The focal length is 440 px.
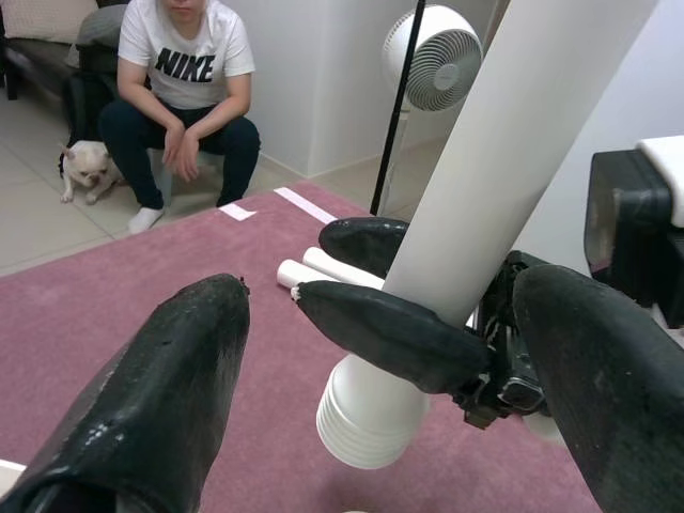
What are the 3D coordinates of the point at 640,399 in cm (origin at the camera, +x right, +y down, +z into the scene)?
(4.1, 2.0, 6.0)

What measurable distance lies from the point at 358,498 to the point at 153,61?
1.603 m

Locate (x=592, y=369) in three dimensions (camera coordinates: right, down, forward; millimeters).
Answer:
(40, 18, 70)

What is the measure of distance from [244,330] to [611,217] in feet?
0.395

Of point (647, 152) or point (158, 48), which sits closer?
point (647, 152)

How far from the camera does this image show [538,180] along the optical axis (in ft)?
0.485

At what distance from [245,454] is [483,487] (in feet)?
0.571

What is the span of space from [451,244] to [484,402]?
5.8cm

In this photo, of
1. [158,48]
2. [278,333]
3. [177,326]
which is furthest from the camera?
[158,48]

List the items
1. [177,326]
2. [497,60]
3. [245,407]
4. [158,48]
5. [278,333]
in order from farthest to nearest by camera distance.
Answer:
[158,48] > [278,333] > [245,407] > [497,60] > [177,326]

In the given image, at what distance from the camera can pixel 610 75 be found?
134mm

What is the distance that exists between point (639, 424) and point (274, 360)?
0.349 m

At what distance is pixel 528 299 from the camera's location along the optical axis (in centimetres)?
9.2

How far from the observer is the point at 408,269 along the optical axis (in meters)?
0.163

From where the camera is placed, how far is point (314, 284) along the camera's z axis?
0.558ft

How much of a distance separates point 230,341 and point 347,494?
0.849ft

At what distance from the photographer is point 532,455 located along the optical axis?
1.124 feet

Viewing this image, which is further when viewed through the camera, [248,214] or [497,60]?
[248,214]

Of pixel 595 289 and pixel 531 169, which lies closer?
pixel 595 289

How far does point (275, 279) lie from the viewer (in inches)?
19.29

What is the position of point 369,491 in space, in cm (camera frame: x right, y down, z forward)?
(1.4, 16.1, 29.9)

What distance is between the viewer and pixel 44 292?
0.409 meters

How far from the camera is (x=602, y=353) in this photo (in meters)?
0.068
